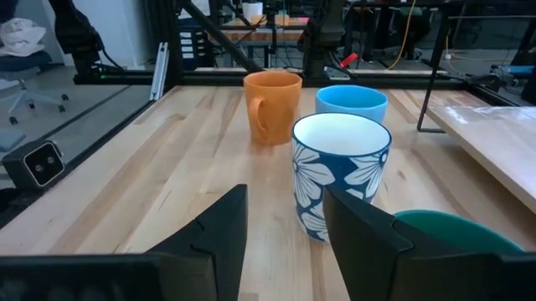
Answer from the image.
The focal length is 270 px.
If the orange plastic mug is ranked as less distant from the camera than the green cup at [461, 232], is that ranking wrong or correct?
Wrong.
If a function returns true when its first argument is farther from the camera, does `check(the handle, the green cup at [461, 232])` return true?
Yes.
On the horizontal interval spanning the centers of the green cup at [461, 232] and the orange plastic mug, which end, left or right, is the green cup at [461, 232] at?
Right.
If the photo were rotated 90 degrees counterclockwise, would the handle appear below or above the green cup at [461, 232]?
Below.
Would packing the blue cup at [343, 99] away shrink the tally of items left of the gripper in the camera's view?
No.
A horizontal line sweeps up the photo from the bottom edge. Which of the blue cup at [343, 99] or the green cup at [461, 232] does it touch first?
The green cup.
